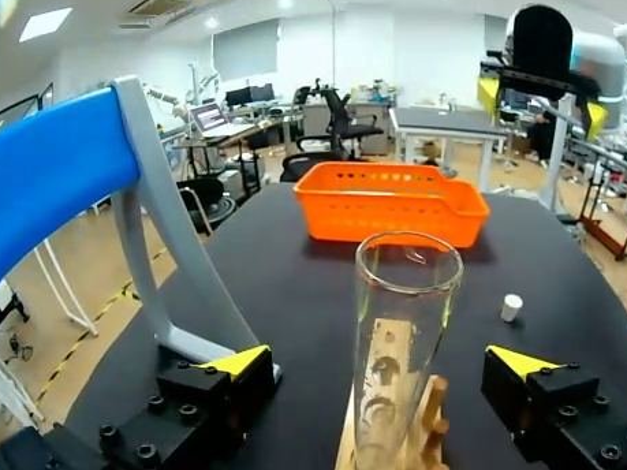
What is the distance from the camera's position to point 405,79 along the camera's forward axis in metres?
4.331

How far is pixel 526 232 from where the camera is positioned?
42.4 cm

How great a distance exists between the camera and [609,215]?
1.876m

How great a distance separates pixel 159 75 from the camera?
4142 millimetres

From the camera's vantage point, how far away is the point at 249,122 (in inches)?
85.01

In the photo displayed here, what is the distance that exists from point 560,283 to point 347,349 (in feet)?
1.045

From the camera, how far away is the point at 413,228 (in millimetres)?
407

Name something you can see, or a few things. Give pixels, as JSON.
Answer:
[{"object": "test tube", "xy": [402, 342]}]

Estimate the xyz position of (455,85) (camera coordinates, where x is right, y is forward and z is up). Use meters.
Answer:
(2.320, 4.113, 2.661)

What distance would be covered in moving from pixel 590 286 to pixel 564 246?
0.116 m

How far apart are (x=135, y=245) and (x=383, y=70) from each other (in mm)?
5128

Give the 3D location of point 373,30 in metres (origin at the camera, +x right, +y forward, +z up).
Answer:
(0.817, 3.996, 3.510)

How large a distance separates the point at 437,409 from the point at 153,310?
278mm

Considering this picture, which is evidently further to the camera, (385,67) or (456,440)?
(385,67)

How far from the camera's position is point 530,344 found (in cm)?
23.0

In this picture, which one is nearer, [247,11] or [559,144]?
[559,144]

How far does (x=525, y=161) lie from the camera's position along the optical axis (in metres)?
3.478

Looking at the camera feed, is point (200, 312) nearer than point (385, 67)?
Yes
